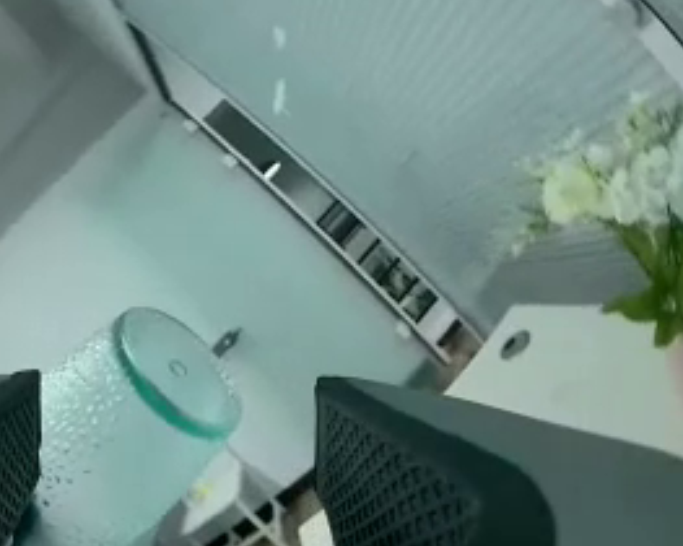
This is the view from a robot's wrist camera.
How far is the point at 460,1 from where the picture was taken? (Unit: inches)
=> 18.2in or so.
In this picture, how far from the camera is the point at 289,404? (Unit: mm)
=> The point at 289,404 sits about 2263mm away.
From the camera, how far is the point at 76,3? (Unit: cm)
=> Estimated at 137.3cm.
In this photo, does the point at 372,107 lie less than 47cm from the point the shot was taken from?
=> no
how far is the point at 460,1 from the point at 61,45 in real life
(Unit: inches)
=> Roughly 111.5in.
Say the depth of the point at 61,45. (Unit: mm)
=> Depth: 1956mm.
